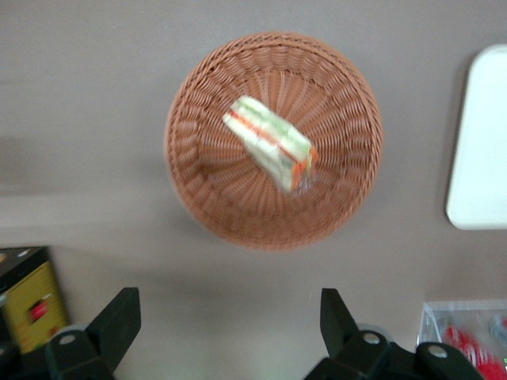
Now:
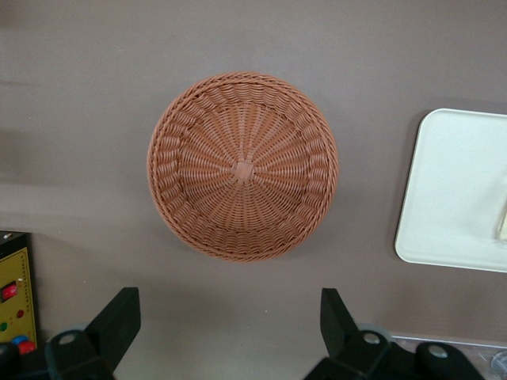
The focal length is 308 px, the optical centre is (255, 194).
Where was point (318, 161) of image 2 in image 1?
[356, 127]
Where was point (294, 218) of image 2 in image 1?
[335, 196]
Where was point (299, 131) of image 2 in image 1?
[330, 96]
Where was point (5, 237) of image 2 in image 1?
[23, 254]
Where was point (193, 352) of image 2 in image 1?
[238, 347]
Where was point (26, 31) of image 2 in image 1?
[1, 17]
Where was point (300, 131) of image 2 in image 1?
[332, 95]
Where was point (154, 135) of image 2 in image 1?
[169, 121]
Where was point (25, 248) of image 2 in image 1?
[47, 263]
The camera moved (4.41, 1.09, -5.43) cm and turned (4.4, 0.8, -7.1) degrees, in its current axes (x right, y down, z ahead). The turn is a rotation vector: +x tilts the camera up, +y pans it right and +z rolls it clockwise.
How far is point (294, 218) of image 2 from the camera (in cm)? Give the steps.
Same point in image 1: (335, 196)
Lens distortion: small
Without the rotation = (335, 196) rotated by (-4.4, -0.8, 7.1) degrees = (328, 229)
Parallax in x = 328 - 294 = 34 px
Pixels from centre = 328 - 255 = 73 px
Depth = (focal length * move right - pixels from centre * move ahead) / parallax = (308 * 4.41 - 73 * (-5.43)) / 34 = (1358.28 - (-396.39)) / 34 = 1754.67 / 34 = 51.6 cm
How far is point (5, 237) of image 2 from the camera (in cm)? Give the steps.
Same point in image 1: (23, 254)
Lens distortion: small
Without the rotation = (23, 254) rotated by (-4.4, -0.8, 7.1) degrees = (5, 249)
Parallax in y = 249 - 237 = 12 px
Pixels from centre = 249 - 194 = 55 px
Depth = (focal length * move down - pixels from centre * move ahead) / parallax = (308 * 1.09 - 55 * (-5.43)) / 12 = (335.72 - (-298.65)) / 12 = 634.37 / 12 = 52.9 cm
